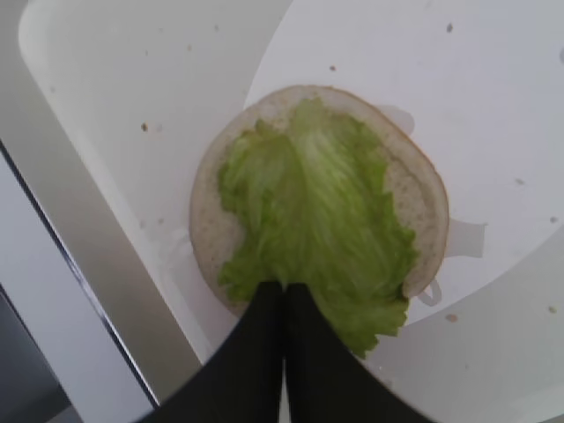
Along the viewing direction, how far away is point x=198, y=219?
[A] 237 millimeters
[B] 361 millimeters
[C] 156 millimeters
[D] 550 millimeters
C
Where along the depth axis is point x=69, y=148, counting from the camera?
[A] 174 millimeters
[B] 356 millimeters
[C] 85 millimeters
A
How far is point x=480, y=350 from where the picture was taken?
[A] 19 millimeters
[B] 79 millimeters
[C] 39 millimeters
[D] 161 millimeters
D
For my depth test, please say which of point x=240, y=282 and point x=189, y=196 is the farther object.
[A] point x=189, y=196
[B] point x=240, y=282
A
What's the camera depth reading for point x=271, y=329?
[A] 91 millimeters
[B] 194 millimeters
A
